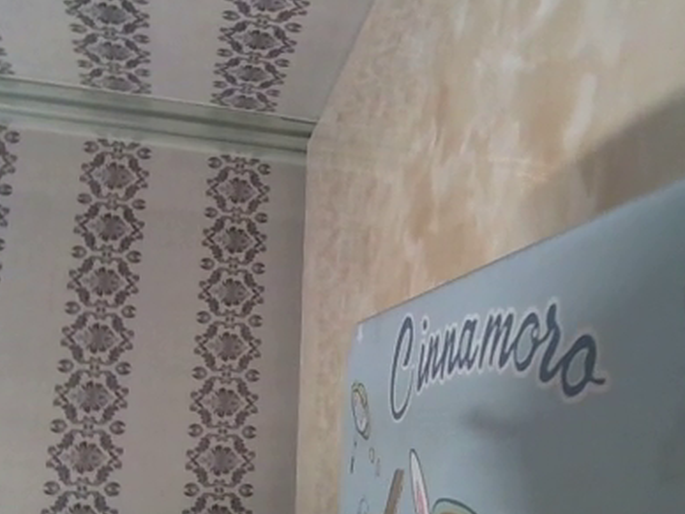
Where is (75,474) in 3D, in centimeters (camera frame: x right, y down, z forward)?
(-26.2, 21.3, 67.4)

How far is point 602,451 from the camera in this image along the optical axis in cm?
8.4

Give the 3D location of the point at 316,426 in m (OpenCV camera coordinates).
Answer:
(-0.022, 0.146, 0.590)

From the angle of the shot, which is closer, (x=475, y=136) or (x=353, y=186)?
(x=475, y=136)

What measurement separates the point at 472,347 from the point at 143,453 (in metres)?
0.640

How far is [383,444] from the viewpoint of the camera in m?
0.165

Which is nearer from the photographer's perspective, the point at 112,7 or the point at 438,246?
the point at 438,246

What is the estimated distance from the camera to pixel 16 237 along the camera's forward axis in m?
0.724

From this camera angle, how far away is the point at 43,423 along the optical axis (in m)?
0.680

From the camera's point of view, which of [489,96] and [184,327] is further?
[184,327]

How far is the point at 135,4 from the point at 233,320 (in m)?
0.324

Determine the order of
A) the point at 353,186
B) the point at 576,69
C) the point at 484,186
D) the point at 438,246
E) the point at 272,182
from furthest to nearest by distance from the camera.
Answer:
the point at 272,182 > the point at 353,186 > the point at 438,246 > the point at 484,186 > the point at 576,69

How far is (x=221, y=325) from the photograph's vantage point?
74.9cm

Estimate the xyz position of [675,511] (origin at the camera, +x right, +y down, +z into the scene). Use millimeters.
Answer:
(35, 27, 71)

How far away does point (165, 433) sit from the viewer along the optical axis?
0.705 m

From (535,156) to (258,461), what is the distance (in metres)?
0.545

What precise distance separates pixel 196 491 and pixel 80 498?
0.364 feet

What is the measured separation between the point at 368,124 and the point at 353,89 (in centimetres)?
6.9

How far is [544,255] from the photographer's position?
0.339ft

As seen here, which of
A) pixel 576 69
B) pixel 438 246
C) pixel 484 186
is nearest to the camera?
pixel 576 69

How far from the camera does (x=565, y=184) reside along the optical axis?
0.238 metres

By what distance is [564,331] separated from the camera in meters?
0.095

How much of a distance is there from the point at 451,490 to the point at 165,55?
64.3cm
